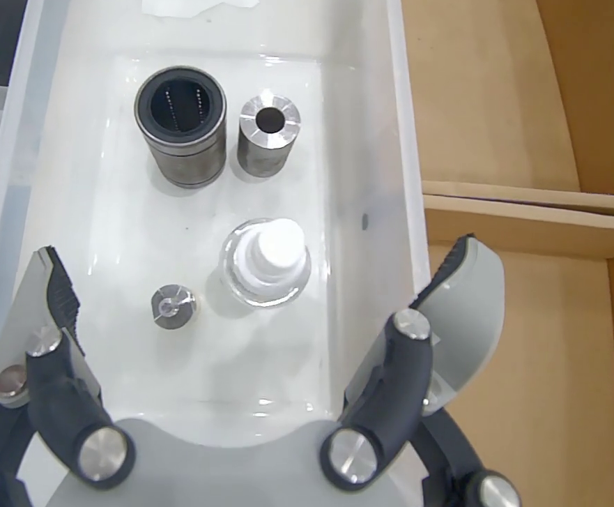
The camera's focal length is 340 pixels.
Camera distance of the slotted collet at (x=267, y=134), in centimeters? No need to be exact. Maybe 20 centimeters.
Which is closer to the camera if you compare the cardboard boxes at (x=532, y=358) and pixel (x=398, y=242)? I'd say pixel (x=398, y=242).
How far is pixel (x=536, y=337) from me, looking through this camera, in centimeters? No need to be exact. Somewhere near 27 centimeters.
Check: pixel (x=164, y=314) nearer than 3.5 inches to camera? No.
